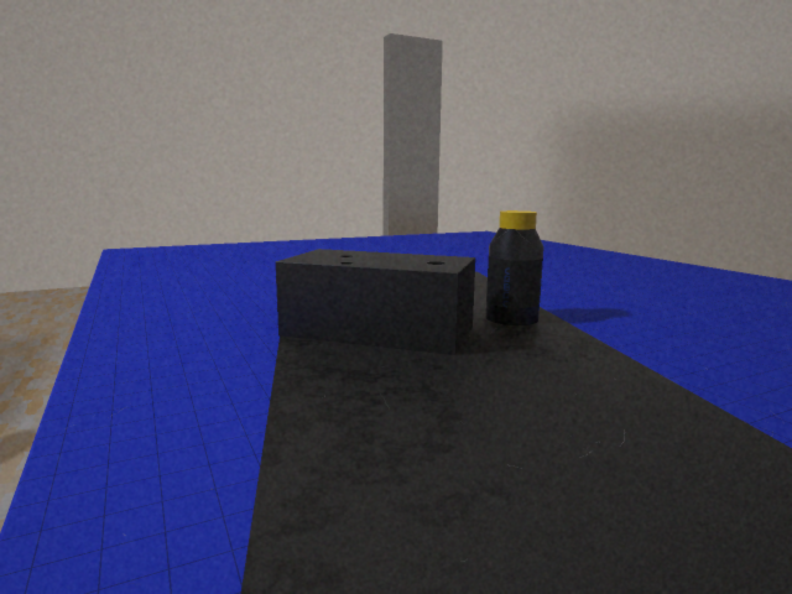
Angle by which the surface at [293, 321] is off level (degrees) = 90
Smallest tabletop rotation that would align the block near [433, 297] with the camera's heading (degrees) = 72
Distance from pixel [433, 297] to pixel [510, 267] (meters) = 0.10
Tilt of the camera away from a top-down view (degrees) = 77
